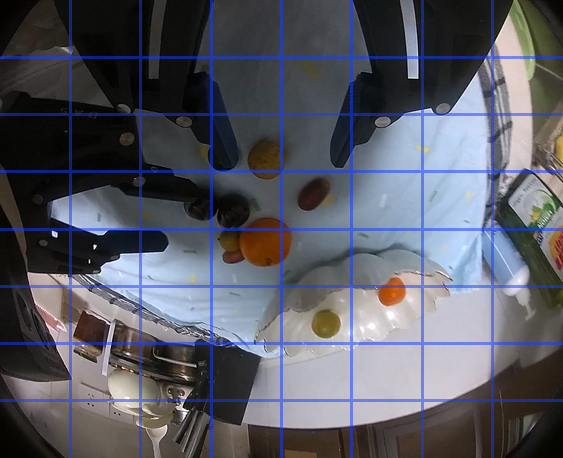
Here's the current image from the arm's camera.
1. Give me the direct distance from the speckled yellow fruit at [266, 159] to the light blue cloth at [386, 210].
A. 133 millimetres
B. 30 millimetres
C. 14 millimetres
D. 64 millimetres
A. 133 millimetres
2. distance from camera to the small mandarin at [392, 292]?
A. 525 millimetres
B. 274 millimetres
B. 274 millimetres
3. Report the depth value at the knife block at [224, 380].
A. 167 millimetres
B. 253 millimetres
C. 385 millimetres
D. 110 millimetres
C. 385 millimetres
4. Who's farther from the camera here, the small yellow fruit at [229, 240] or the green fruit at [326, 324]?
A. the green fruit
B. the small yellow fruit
A. the green fruit
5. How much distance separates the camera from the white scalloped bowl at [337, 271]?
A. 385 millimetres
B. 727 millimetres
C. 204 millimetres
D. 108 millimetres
C. 204 millimetres
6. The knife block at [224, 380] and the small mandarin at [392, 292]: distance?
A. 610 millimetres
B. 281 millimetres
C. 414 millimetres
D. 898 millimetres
C. 414 millimetres
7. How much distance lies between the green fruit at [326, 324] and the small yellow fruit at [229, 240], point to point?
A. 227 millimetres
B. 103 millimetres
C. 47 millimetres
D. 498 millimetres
A. 227 millimetres
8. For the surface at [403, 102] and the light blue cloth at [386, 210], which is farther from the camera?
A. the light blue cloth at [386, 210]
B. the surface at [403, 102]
A. the light blue cloth at [386, 210]
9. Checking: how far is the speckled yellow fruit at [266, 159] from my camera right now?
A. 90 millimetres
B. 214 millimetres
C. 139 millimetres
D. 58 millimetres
C. 139 millimetres
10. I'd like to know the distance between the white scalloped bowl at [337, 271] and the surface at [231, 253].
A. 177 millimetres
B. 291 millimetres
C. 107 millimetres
C. 107 millimetres
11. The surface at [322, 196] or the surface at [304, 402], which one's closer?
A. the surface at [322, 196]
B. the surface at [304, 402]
A. the surface at [322, 196]
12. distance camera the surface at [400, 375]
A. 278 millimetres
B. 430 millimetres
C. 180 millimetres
A. 278 millimetres
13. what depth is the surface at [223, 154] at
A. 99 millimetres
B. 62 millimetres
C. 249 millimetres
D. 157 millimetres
A. 99 millimetres
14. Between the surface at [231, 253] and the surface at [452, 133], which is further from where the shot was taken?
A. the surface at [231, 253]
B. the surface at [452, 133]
A. the surface at [231, 253]
